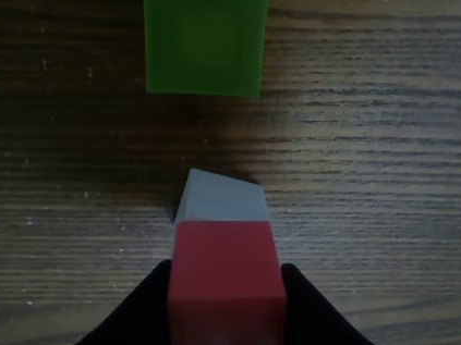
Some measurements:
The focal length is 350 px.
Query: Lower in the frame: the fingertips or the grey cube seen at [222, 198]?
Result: the fingertips
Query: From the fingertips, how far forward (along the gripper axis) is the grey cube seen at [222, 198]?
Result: 2.2 cm
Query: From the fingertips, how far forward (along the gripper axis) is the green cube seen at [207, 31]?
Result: 0.7 cm
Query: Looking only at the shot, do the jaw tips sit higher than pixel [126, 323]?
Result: yes
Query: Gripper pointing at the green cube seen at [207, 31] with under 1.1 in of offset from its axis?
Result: no
